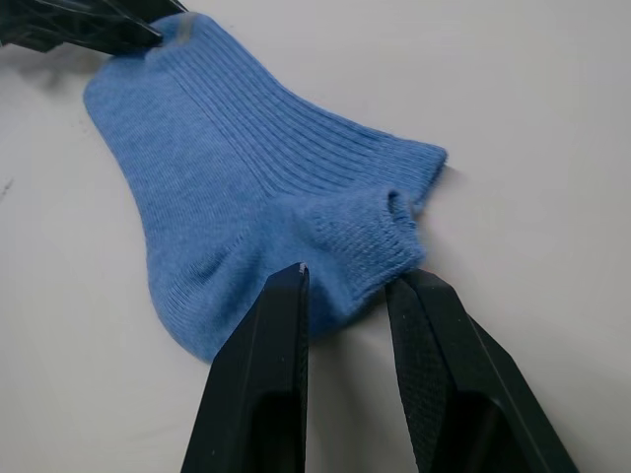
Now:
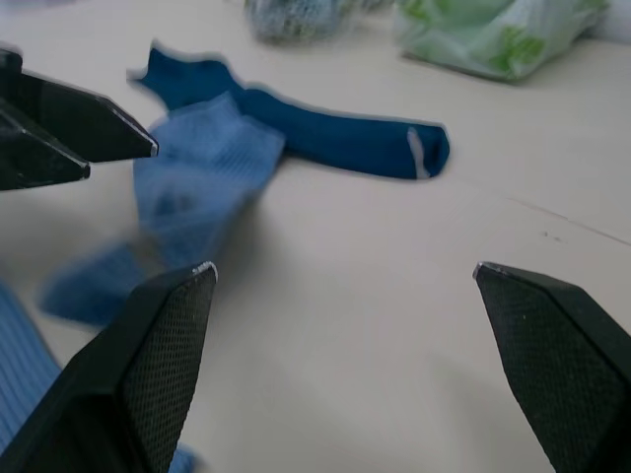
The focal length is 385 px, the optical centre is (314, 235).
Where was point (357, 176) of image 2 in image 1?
out of view
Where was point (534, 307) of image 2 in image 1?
on the gripper
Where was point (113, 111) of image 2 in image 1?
out of view
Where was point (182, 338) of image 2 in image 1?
on the gripper
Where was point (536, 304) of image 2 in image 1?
on the gripper
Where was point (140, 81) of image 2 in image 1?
out of view
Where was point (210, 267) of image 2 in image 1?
on the gripper
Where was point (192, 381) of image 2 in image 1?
on the gripper
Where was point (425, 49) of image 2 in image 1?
out of view
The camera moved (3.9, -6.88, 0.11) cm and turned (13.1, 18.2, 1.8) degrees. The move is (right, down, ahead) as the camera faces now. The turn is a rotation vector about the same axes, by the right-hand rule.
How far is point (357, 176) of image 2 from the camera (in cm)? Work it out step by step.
Same point in image 1: out of view, so can't triangulate
Depth by eye ~ 26.4 cm
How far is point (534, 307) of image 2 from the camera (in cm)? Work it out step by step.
Same point in image 1: it moves with the camera, so can't triangulate
Depth by eye ~ 7.6 cm
